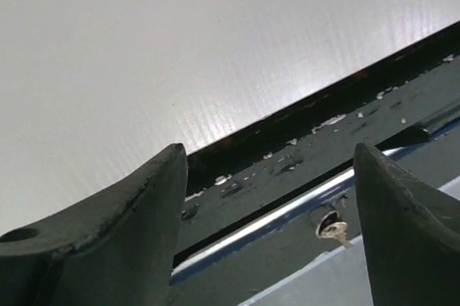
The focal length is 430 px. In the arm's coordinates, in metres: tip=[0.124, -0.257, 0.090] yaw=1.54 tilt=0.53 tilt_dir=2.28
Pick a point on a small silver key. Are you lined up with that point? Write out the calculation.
Small silver key: at (335, 231)
Going straight down, the gripper lands at: (204, 57)
Gap right in the image ~ 0.084 m
Gap up in the image ~ -0.152 m
Image right, in the arm's axes = (cos(yaw), sin(yaw)) = (cos(1.54), sin(1.54)) = (0.031, 1.000)
Image up, in the arm's axes = (-sin(yaw), cos(yaw)) = (-1.000, 0.031)
Move = gap right * image right + gap up * image up = 0.084 * (0.031, 1.000) + (-0.152) * (-1.000, 0.031) = (0.155, 0.079) m
Target = tip + move = (0.124, -0.257) + (0.155, 0.079) = (0.279, -0.178) m
Distance to move = sqrt(0.155**2 + 0.079**2) = 0.174 m
Lined up (within 0.02 m)? 0.174 >= 0.02, so no
